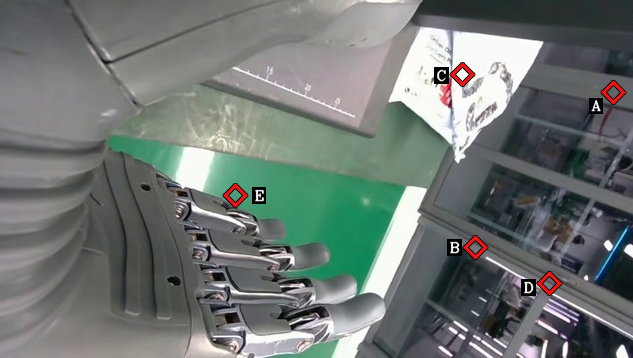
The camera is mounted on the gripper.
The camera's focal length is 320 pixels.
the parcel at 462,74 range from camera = 1.4 feet
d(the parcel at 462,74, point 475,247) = 6.9 feet
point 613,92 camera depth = 5.9 feet
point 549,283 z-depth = 6.4 feet
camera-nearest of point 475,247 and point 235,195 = point 235,195
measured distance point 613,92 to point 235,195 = 7.6 feet
